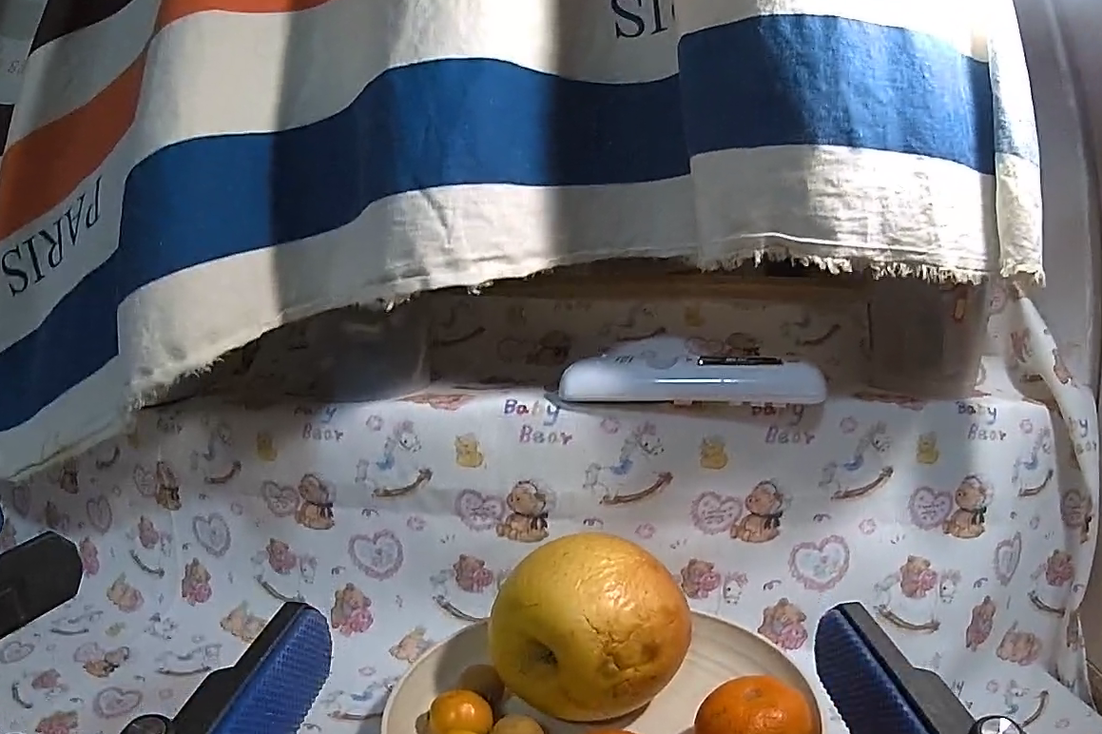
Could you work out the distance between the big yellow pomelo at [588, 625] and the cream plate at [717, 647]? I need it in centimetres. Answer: 10.7 centimetres
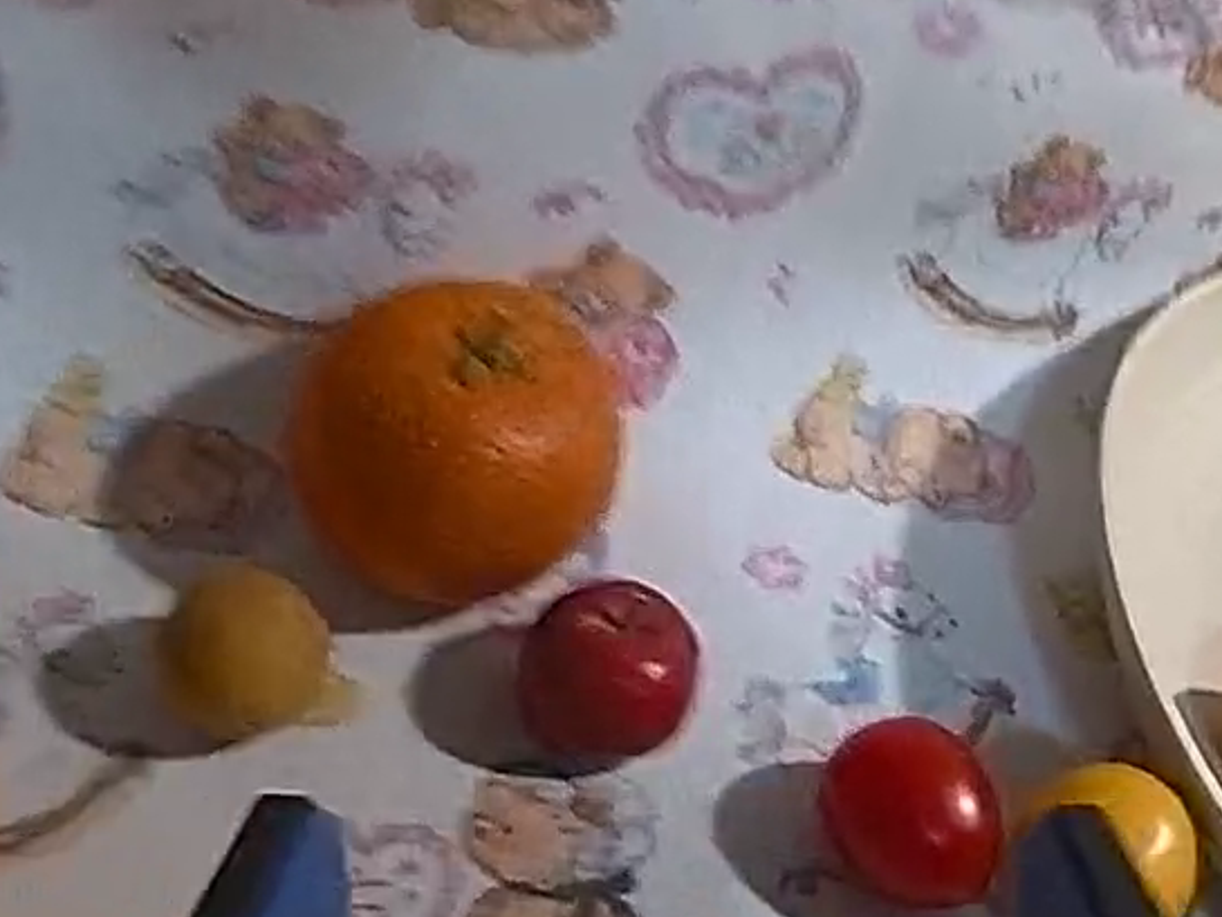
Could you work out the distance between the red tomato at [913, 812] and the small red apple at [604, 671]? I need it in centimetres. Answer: 4.7 centimetres
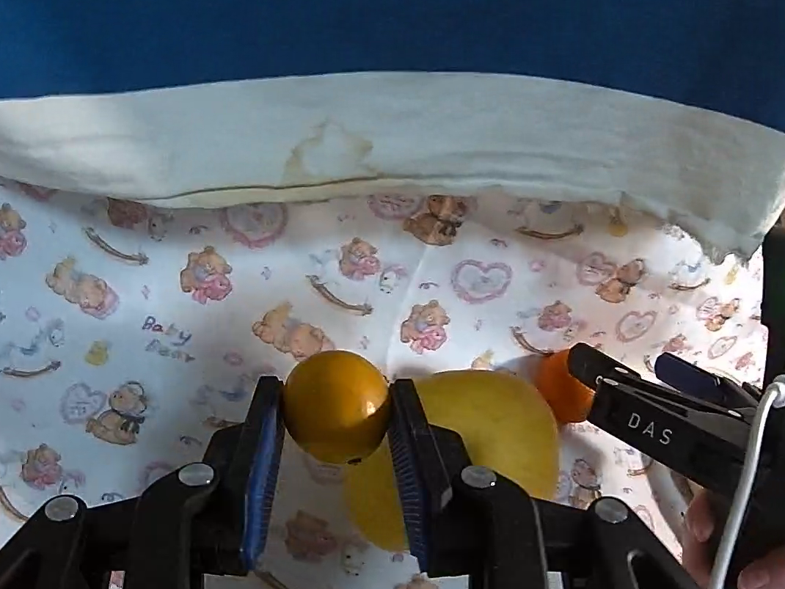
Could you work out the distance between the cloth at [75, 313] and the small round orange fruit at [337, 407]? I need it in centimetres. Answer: 20.5 centimetres
